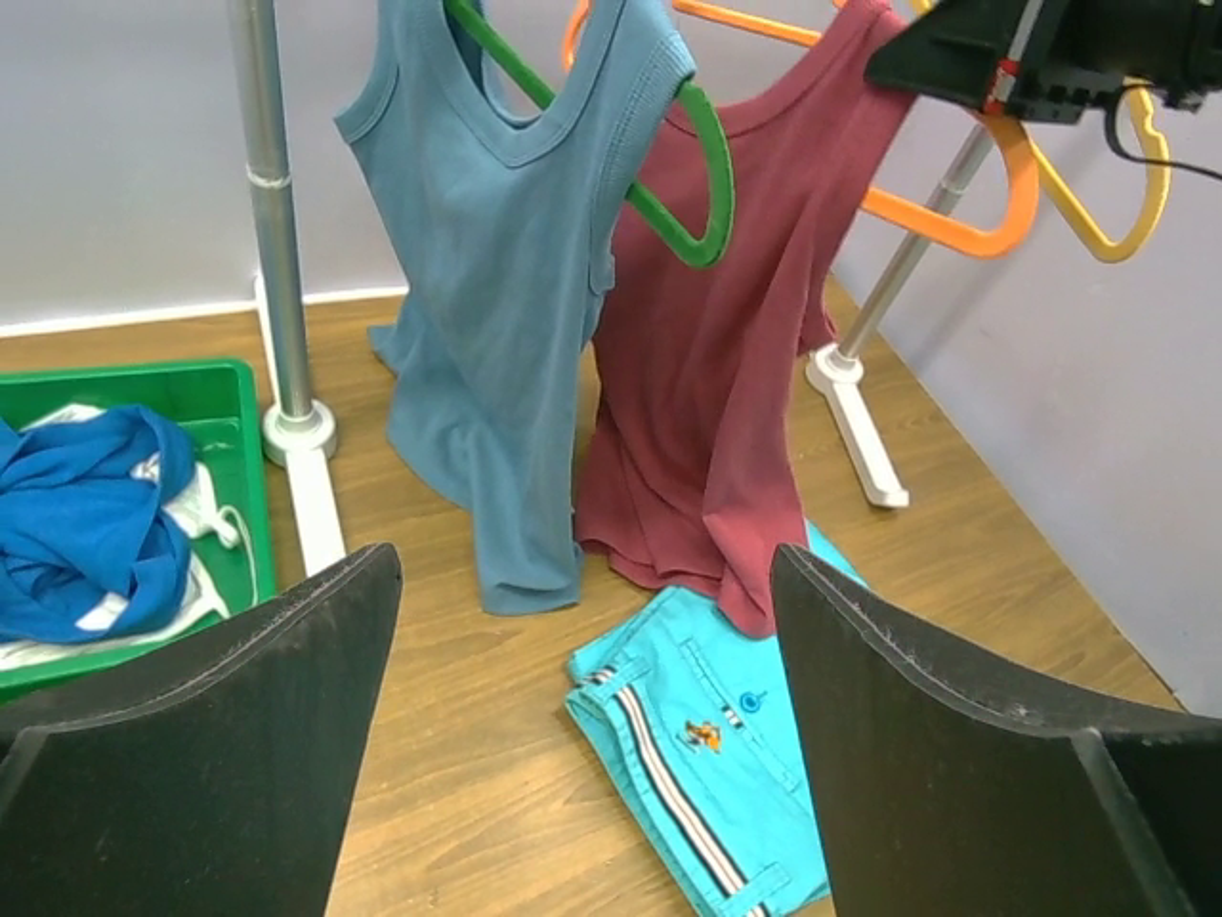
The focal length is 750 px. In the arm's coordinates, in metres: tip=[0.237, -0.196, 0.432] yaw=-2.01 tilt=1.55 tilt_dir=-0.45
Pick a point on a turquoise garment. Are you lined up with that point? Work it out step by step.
Turquoise garment: at (718, 801)
Going straight down, the gripper lands at: (443, 904)
Error right in the picture: about 0.176 m
Error up in the picture: about 0.065 m
Picture right, in the arm's axes = (cos(yaw), sin(yaw)) = (cos(-2.01), sin(-2.01)) = (-0.425, -0.905)
Picture up, in the arm's axes = (-sin(yaw), cos(yaw)) = (0.905, -0.425)
Move = error right * picture right + error up * picture up = 0.176 * (-0.425, -0.905) + 0.065 * (0.905, -0.425) = (-0.016, -0.187) m
New position = tip + move = (0.237, -0.196) + (-0.016, -0.187) = (0.221, -0.383) m
Length of the move = sqrt((-0.016)^2 + (-0.187)^2) = 0.188 m
Lined up (within 0.02 m)? 0.188 >= 0.02, so no
